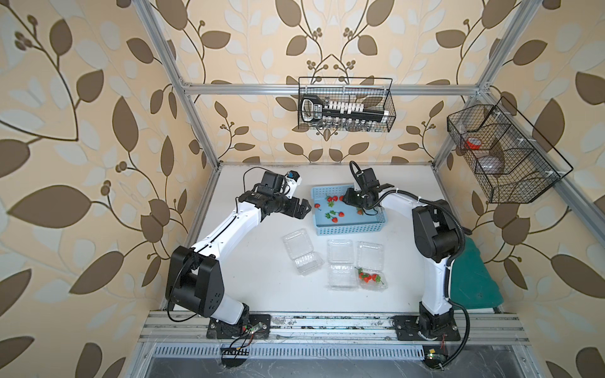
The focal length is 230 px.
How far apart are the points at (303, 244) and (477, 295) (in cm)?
62.3
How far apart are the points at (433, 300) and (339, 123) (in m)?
0.660
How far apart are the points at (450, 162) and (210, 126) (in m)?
1.197
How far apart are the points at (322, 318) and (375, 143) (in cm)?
82.7
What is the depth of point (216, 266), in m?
0.434
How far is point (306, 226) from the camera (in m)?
0.964
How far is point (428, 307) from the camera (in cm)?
65.1
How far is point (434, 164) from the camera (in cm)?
125.6
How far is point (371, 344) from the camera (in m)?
0.730
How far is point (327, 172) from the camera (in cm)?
125.8
